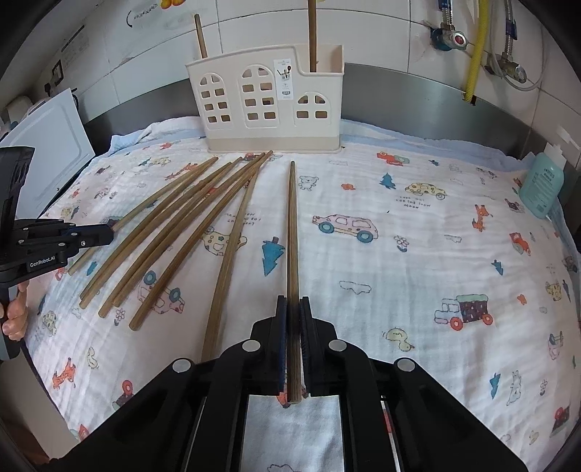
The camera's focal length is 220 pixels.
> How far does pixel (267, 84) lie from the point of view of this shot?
201 millimeters
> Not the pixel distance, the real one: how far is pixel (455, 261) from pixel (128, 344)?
265 millimeters
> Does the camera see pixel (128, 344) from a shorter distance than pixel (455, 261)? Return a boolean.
true
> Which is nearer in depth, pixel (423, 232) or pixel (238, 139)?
pixel (423, 232)
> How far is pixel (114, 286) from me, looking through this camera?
154 millimeters
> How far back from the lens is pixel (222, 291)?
144 millimeters
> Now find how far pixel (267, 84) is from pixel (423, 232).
224 millimeters
